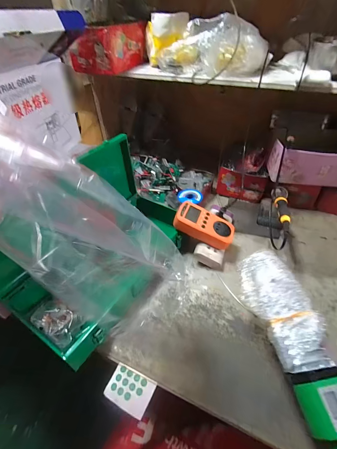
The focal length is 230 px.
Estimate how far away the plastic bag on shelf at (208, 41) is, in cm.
48.2
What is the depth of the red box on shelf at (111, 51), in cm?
58.1
